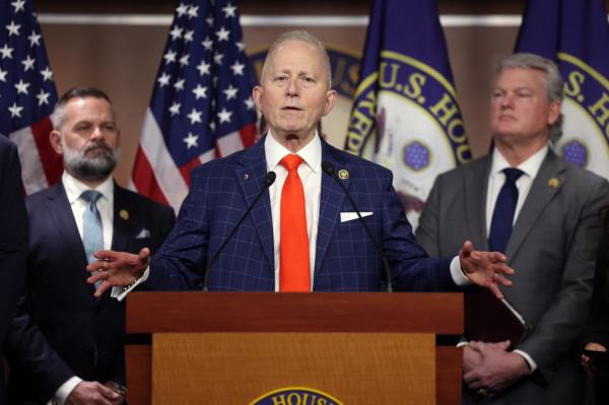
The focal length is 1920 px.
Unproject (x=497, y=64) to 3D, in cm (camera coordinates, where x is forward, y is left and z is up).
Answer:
(835, -84, 60)

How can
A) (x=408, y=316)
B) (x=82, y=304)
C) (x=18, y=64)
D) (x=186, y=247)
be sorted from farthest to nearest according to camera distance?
(x=18, y=64), (x=82, y=304), (x=186, y=247), (x=408, y=316)

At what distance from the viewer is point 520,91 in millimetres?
8078

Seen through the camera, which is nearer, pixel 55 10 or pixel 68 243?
pixel 68 243

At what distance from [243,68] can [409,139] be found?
0.89 m

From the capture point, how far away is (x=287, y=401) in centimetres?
404

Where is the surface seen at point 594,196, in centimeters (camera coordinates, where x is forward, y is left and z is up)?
(758, -114, 2)

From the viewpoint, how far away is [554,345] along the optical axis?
283 inches

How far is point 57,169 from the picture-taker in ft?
28.8

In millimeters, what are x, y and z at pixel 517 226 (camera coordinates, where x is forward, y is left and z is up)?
(7535, -833, -95)

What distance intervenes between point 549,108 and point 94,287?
2078mm

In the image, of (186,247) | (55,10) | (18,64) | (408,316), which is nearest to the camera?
(408,316)

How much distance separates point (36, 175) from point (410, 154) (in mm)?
1711

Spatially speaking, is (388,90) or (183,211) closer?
(183,211)

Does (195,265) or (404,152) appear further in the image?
(404,152)

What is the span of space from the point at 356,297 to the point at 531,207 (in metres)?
3.57

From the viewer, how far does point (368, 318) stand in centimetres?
411

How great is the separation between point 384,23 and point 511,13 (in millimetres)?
1438

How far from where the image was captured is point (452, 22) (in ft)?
33.9

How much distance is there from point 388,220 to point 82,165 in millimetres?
2962

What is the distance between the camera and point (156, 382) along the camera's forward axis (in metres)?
4.07

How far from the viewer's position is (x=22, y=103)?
344 inches

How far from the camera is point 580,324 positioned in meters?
7.29
